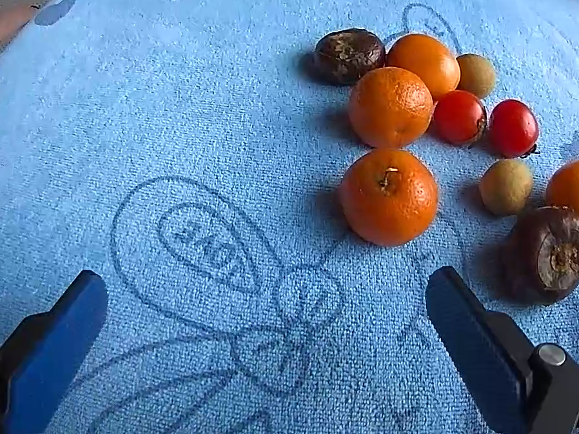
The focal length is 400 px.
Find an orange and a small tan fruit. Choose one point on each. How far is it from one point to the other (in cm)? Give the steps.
Orange: pixel (389, 194), depth ~ 13.7 cm
Small tan fruit: pixel (507, 182), depth ~ 14.9 cm
Difference in the image plane ~ 6.1 cm
Depth difference = 14.9 - 13.7 = 1.2 cm
Straight-line distance = sqrt(difference in the image plane**2 + depth difference**2) = sqrt(6.1**2 + 1.2**2) = 6.2 cm
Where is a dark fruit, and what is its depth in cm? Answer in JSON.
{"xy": [547, 244], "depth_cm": 12.4}
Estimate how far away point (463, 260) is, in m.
0.148
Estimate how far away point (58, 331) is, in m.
0.079
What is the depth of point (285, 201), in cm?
16.8
